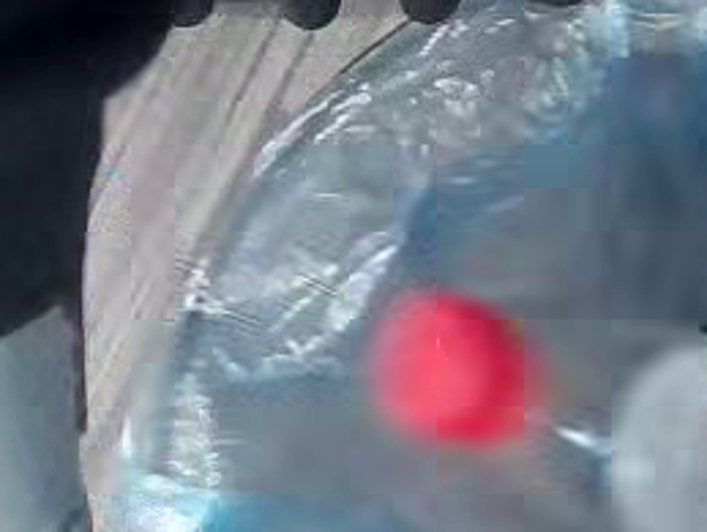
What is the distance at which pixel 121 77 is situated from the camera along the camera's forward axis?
65 mm

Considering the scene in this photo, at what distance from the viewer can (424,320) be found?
0.583ft

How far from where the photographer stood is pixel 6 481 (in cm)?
13.2

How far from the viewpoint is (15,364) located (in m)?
0.12

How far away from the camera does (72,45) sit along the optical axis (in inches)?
2.30

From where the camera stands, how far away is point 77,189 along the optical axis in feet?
0.35

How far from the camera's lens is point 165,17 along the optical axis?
0.209 feet

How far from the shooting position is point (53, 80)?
5.9 cm
